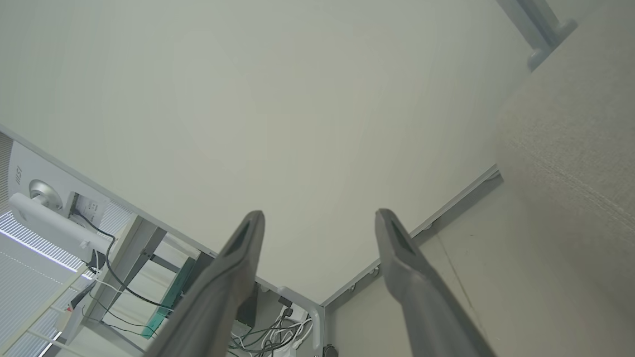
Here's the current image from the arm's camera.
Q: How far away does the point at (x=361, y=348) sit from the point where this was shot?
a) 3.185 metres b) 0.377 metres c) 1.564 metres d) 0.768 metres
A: d)
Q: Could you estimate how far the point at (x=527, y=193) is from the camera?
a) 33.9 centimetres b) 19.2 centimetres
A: a)
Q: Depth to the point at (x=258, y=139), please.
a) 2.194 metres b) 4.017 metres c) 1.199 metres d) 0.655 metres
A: d)
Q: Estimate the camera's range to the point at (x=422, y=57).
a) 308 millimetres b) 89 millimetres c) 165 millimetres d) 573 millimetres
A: d)
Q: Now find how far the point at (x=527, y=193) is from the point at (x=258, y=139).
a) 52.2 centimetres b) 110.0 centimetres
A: a)
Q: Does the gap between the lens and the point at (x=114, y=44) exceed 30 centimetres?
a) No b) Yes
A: b)
